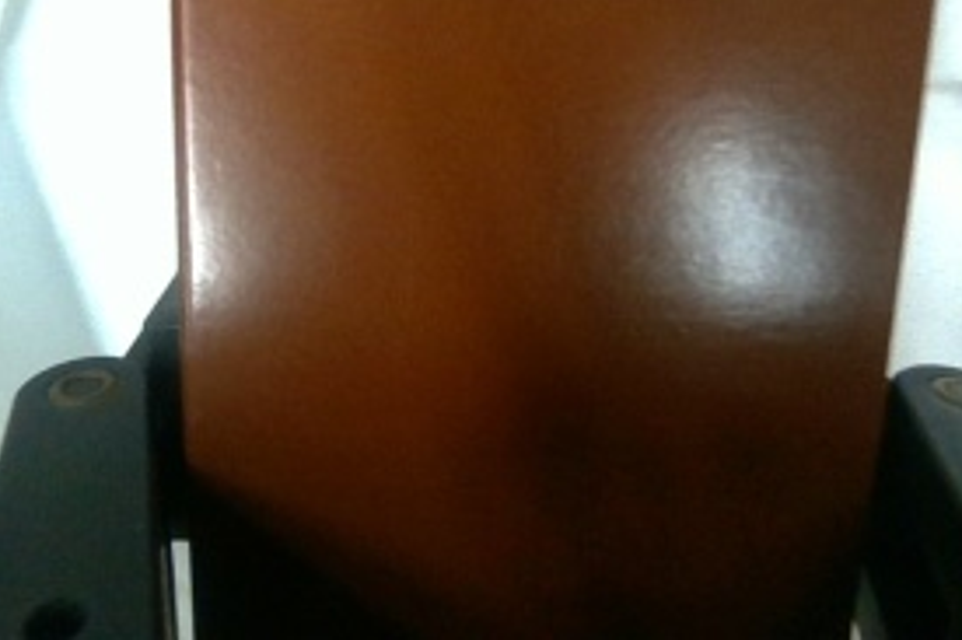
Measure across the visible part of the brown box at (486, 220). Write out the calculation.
True size ≈ 6.3 cm
Edge pixels: (183, 220), (904, 220)
Size in the image = 904 − 183 = 721 px
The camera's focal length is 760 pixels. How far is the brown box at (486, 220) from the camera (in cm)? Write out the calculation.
Depth = focal length × true size ÷ size in the image = 760 × 6.3 ÷ 721 = 6.6 cm
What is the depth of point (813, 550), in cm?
7.0
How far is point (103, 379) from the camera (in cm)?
7.6
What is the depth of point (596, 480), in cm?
7.0
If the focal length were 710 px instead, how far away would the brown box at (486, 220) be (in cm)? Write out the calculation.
Depth = focal length × true size ÷ size in the image = 710 × 6.3 ÷ 721 = 6.2 cm
